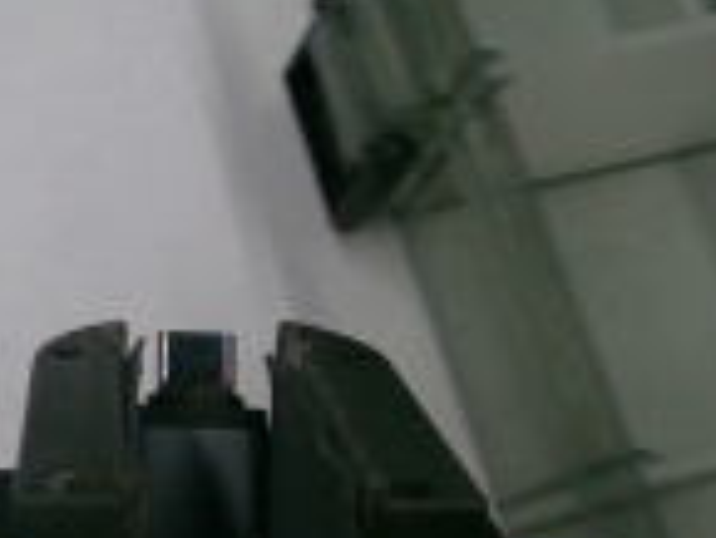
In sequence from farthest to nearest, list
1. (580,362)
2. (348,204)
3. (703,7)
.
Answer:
(703,7), (348,204), (580,362)

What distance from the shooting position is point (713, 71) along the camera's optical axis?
15.4 cm

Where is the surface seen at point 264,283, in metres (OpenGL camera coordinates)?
(-0.014, -0.002, -0.161)

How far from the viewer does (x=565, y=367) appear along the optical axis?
0.416ft

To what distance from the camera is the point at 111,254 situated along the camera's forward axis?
0.16 m

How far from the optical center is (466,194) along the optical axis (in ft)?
0.44

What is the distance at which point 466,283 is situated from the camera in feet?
0.48

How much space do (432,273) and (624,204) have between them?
36 millimetres

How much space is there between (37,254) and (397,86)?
0.06m

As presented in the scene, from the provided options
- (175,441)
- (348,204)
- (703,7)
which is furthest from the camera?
(703,7)

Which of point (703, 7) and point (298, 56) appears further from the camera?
point (703, 7)

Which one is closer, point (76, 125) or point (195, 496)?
point (195, 496)

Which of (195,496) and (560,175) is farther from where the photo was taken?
(560,175)

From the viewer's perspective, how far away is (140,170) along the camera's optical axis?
0.16m

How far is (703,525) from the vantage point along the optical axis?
16.3cm

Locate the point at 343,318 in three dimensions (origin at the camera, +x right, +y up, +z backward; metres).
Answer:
(-0.003, -0.007, -0.162)

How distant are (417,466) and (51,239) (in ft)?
0.31

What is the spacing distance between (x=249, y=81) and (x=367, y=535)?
112 millimetres

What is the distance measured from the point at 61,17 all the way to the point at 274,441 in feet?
0.34

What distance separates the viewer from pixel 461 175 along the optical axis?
135mm

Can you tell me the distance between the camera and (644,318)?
6.82 inches

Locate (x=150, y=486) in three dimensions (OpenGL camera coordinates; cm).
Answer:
(-1.7, -1.8, -8.6)
